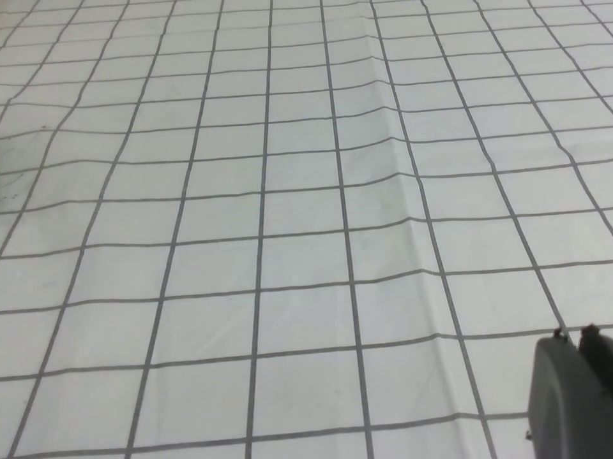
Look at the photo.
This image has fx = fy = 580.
Does the spot at pixel (495, 320) appear closer to the camera than the spot at pixel (387, 53) in this picture? Write 1 for yes and 0 for no.
Answer:
1
Does the spot at pixel (472, 191) appear closer to the camera than the spot at pixel (506, 115) in this picture? Write 1 for yes and 0 for no.
Answer:
1
Does the spot at pixel (564, 28) appear closer to the camera than the spot at pixel (159, 283) in this picture? Write 1 for yes and 0 for no.
Answer:
0
Please tell me the depth of the spot at pixel (603, 161) as seen from the camera.
Answer:
about 34.3 cm
Measure the straight-line distance from the spot at pixel (603, 161) to the spot at pixel (564, 28).
Answer:
about 19.0 cm
The spot at pixel (159, 283) and the spot at pixel (506, 115): distance?
Answer:
about 25.2 cm
